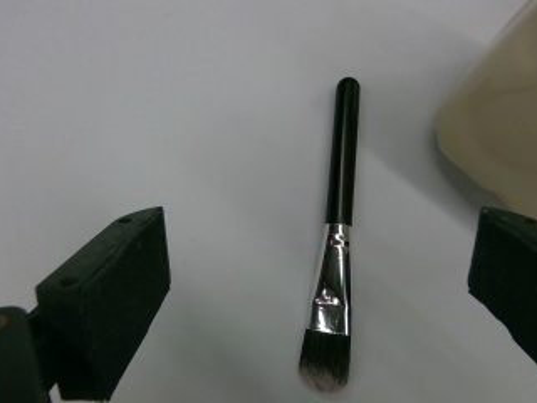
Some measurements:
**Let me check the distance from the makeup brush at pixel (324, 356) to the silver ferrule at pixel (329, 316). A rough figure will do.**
16 mm

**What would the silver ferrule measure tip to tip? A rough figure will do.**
45 mm

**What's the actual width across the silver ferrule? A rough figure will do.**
14 mm

